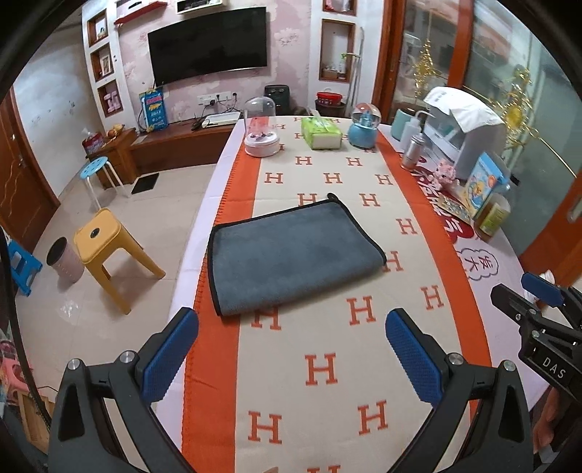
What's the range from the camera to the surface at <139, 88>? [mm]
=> 1426 millimetres.
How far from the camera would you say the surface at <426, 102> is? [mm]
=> 572 millimetres.
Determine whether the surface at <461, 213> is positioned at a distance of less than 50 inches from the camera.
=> Yes.
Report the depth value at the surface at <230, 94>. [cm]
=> 170.4 centimetres.
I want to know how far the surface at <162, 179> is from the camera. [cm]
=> 180.7 centimetres.
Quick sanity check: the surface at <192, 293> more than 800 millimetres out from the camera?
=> No.
